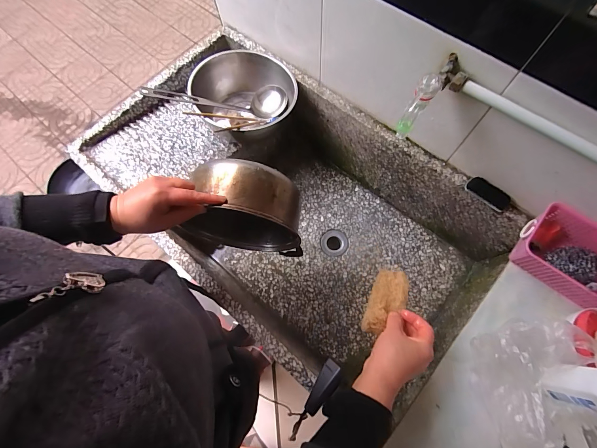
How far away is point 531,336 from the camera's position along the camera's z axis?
39.5cm

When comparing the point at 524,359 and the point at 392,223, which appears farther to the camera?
the point at 392,223

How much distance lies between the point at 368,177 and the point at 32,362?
28.52 inches

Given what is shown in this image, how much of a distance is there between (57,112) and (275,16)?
67.42 inches

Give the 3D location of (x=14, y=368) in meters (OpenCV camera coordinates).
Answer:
(-0.131, 0.067, 0.136)

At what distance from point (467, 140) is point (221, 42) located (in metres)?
0.621

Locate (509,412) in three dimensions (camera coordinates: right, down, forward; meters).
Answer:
(0.281, 0.251, 0.392)

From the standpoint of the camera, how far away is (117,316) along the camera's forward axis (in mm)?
208

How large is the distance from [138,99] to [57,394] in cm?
68.5

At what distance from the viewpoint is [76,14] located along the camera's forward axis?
6.341 ft

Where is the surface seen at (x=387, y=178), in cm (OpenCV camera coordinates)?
(21.7, -11.1, 71.4)

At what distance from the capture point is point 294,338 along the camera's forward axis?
660mm

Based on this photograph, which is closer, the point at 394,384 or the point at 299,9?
the point at 394,384

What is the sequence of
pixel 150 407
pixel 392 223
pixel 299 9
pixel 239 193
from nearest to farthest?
pixel 150 407 < pixel 239 193 < pixel 299 9 < pixel 392 223

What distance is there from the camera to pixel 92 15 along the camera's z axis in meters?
1.926

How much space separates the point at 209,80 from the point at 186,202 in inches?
16.52

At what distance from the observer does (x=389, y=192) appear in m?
0.751

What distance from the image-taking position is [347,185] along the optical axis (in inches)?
31.83

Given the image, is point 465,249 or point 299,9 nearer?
point 299,9

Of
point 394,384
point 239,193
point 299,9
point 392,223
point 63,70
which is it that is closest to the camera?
point 394,384

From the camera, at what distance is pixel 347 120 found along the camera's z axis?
25.86 inches

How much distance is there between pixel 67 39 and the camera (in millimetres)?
1890

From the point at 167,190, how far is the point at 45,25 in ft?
8.196
